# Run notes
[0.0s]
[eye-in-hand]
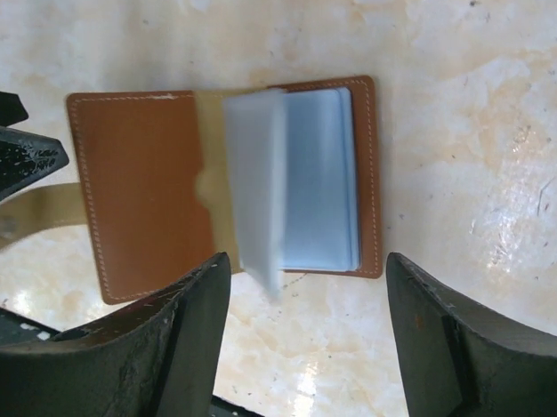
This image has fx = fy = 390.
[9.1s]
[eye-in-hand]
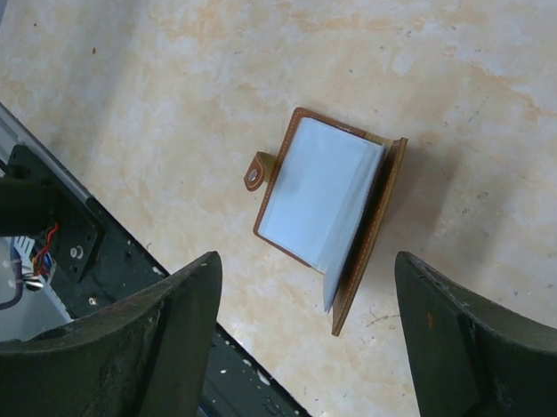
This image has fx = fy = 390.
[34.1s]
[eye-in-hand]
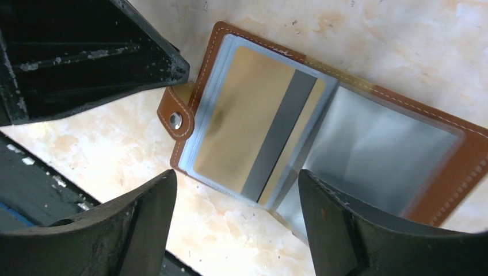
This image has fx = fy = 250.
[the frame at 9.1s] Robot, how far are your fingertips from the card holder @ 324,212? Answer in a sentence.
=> The distance separating the card holder @ 324,212 from the fingertips is 0.119 m.
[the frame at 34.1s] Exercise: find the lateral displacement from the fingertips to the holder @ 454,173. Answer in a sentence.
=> The horizontal offset in the image from the tool tip to the holder @ 454,173 is 0.105 m to the right.
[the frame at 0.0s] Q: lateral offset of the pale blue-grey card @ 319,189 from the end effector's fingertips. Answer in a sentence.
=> Centering the tool tip on the pale blue-grey card @ 319,189 calls for a sideways translation of 0.004 m to the right.
